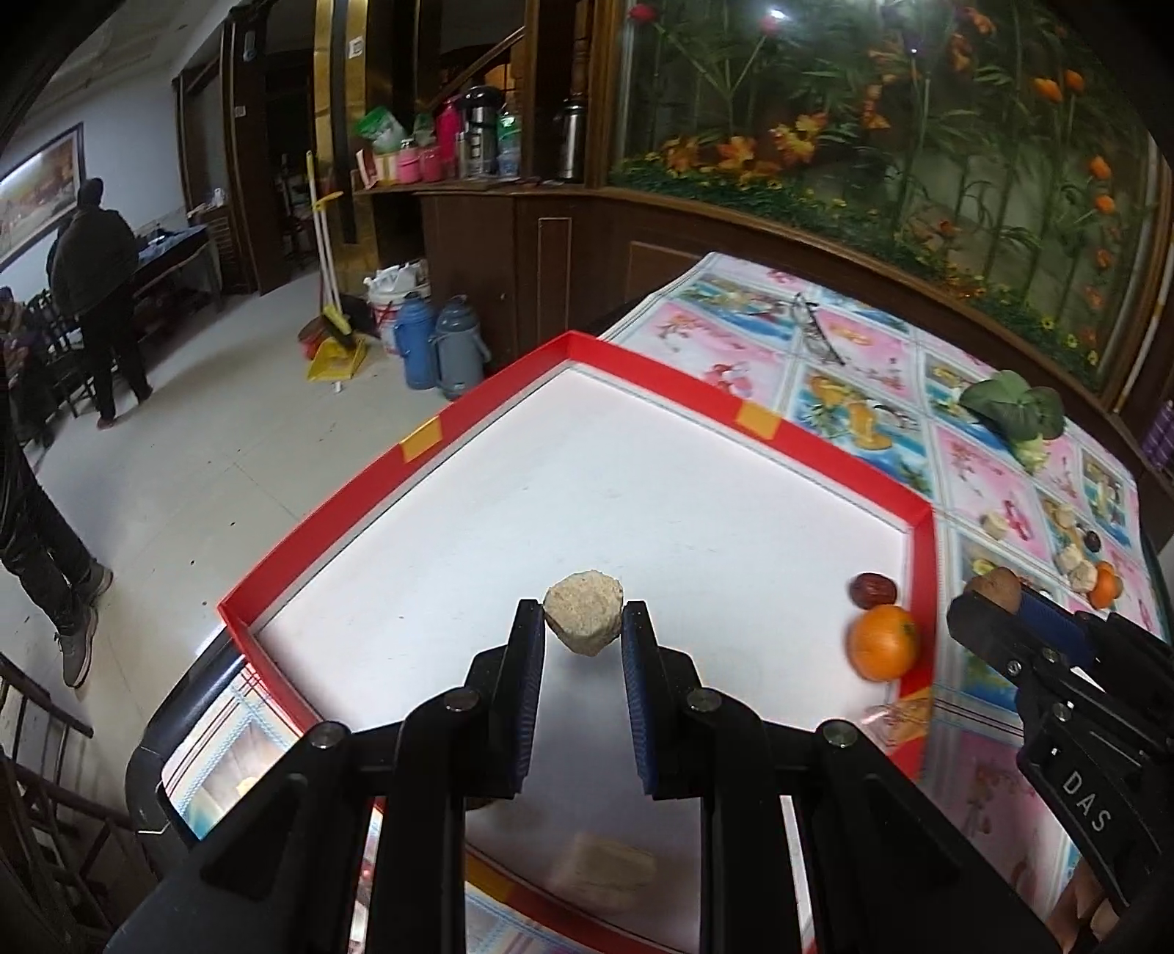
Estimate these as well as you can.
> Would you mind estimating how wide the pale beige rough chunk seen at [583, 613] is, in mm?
The pale beige rough chunk seen at [583, 613] is roughly 22 millimeters across.
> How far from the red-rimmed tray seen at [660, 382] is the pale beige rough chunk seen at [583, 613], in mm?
The distance from the pale beige rough chunk seen at [583, 613] to the red-rimmed tray seen at [660, 382] is 186 millimeters.
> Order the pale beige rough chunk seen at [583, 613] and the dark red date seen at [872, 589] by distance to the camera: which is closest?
Of the two, the pale beige rough chunk seen at [583, 613] and the dark red date seen at [872, 589], the one nearest the camera is the pale beige rough chunk.
